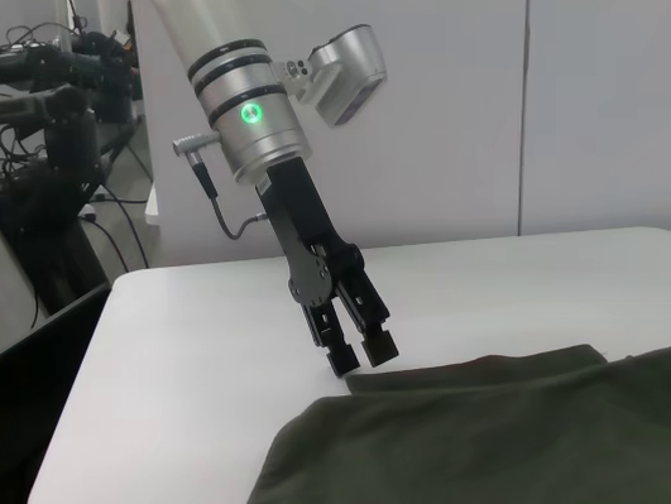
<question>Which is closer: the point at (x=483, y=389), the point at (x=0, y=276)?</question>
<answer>The point at (x=483, y=389)</answer>
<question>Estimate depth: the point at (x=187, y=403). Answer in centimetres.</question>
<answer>54.4 cm</answer>
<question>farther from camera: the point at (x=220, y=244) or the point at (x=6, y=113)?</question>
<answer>The point at (x=6, y=113)</answer>
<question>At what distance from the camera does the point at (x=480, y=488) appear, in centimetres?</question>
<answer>41.4 cm</answer>
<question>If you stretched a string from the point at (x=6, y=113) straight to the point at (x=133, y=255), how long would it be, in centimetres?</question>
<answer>68.5 cm</answer>
